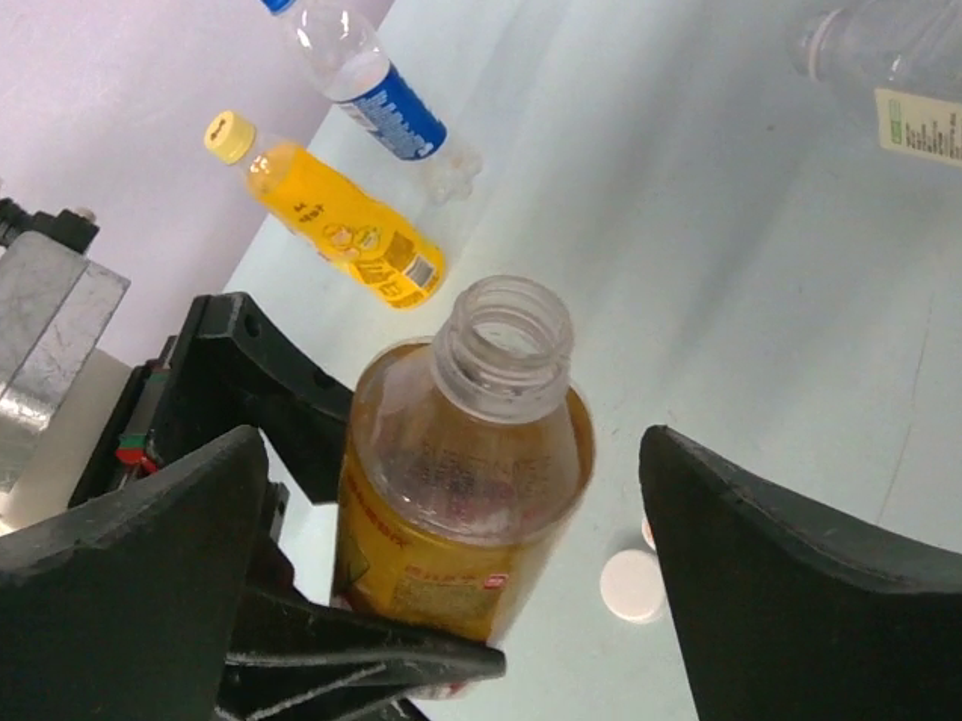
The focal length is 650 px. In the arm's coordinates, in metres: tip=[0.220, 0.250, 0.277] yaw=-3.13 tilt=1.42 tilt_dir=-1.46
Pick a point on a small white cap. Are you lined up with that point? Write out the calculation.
Small white cap: pixel (633, 590)
Going straight down, the gripper lands at: (451, 442)
Gap right in the picture ~ -0.055 m, after correcting for the viewing angle (in raw pixels, the point is right of the landing spot)
Gap up in the picture ~ 0.009 m, after correcting for the viewing angle (in raw pixels, the point is below the landing spot)
Picture right, in the arm's axes = (cos(yaw), sin(yaw)) = (cos(-3.13), sin(-3.13)) = (-1.000, -0.012)
Picture up, in the arm's axes = (-sin(yaw), cos(yaw)) = (0.012, -1.000)
Move = gap right * picture right + gap up * picture up = -0.055 * (-1.000, -0.012) + 0.009 * (0.012, -1.000) = (0.055, -0.008) m
Target = tip + move = (0.220, 0.250) + (0.055, -0.008) = (0.275, 0.242) m
Length of the move = sqrt(0.055**2 + (-0.008)**2) = 0.056 m
Lined up (within 0.02 m)? 0.056 >= 0.02, so no
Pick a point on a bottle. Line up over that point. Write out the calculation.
Bottle: pixel (361, 235)
Going straight down, the gripper lands at: (451, 442)
Gap right in the picture ~ -0.188 m
Gap up in the picture ~ 0.258 m
Picture right, in the arm's axes = (cos(yaw), sin(yaw)) = (cos(-3.13), sin(-3.13)) = (-1.000, -0.012)
Picture up, in the arm's axes = (-sin(yaw), cos(yaw)) = (0.012, -1.000)
Move = gap right * picture right + gap up * picture up = -0.188 * (-1.000, -0.012) + 0.258 * (0.012, -1.000) = (0.191, -0.256) m
Target = tip + move = (0.220, 0.250) + (0.191, -0.256) = (0.411, -0.006) m
Length of the move = sqrt(0.191**2 + (-0.256)**2) = 0.319 m
Lined up before the move (within 0.02 m)? 0.319 >= 0.02, so no
